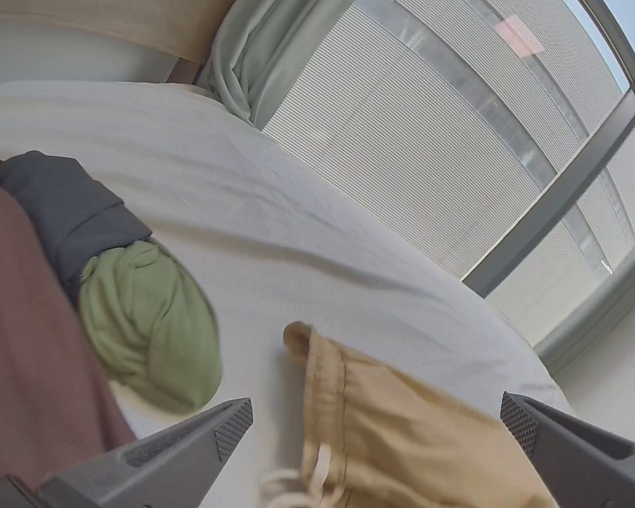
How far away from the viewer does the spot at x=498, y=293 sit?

1218 millimeters.

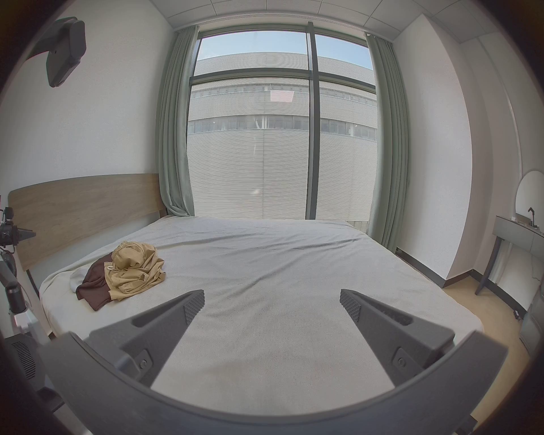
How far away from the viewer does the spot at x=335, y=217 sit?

1514 millimeters.

